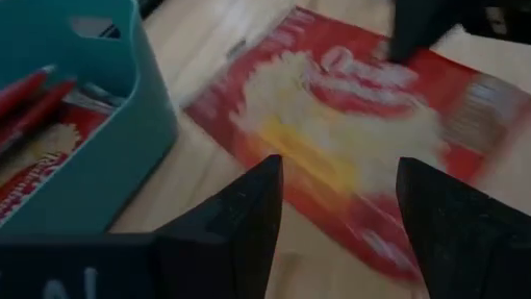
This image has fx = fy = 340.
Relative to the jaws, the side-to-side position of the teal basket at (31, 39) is 27.1 cm to the left.
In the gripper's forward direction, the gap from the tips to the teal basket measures 21.4 cm.
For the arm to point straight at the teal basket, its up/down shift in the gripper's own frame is 1.6 cm up.
